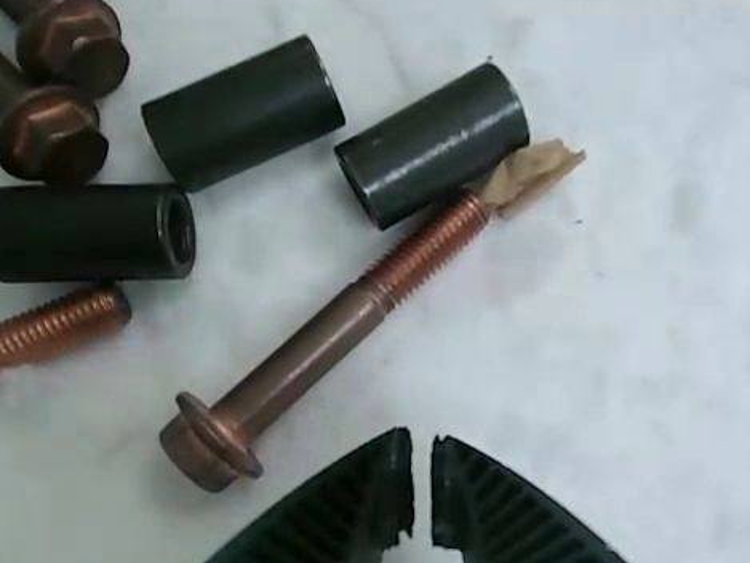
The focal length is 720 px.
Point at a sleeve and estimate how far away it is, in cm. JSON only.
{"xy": [430, 141], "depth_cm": 13.6}
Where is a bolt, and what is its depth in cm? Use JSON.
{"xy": [325, 343], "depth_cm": 13.7}
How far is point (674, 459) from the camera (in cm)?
14.7
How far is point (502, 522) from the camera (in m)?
0.109
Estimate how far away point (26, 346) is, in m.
0.138
